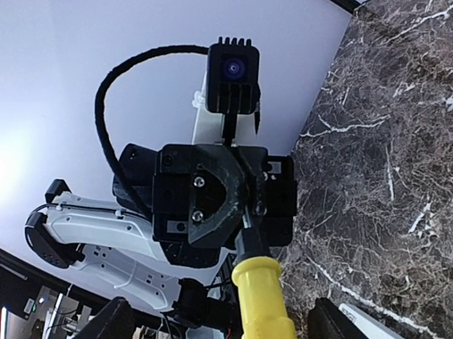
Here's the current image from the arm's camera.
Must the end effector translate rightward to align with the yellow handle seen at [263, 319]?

yep

